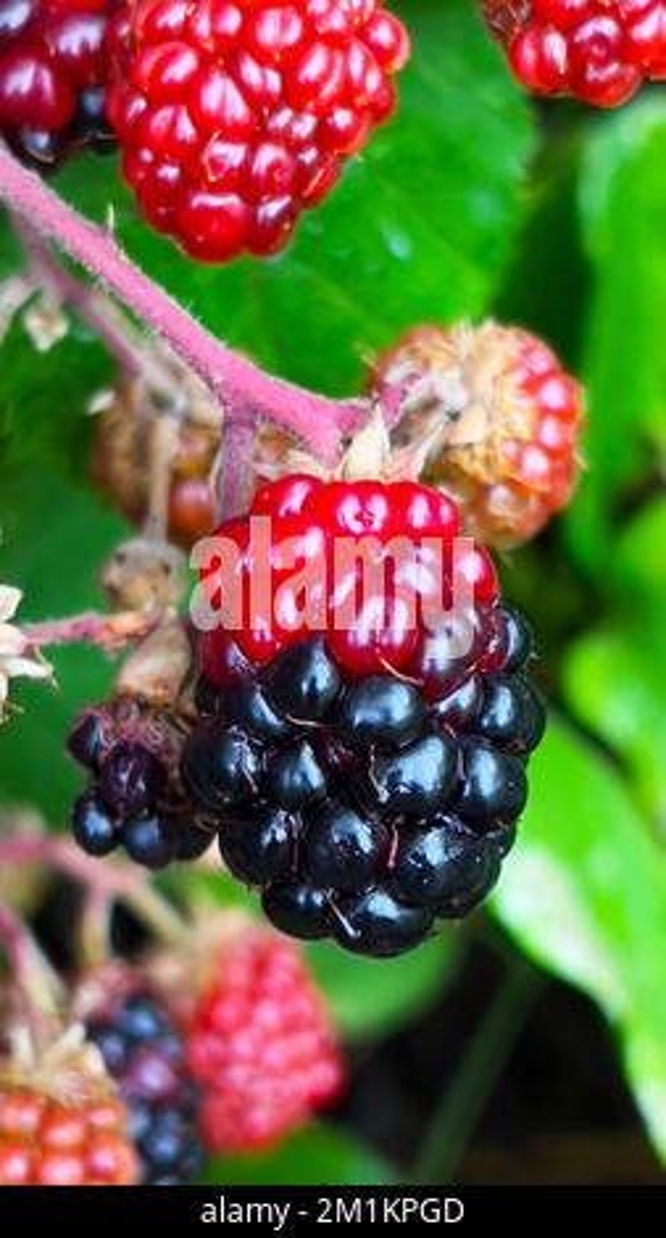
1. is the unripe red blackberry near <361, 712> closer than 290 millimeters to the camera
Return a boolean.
True
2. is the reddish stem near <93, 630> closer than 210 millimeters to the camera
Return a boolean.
True
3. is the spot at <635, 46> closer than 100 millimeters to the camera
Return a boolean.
False
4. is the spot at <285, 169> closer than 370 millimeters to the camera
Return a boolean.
True
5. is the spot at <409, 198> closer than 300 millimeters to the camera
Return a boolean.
True
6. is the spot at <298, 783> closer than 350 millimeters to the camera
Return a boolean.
True
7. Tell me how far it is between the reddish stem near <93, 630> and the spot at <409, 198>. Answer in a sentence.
The distance from the reddish stem near <93, 630> to the spot at <409, 198> is 58 millimeters.
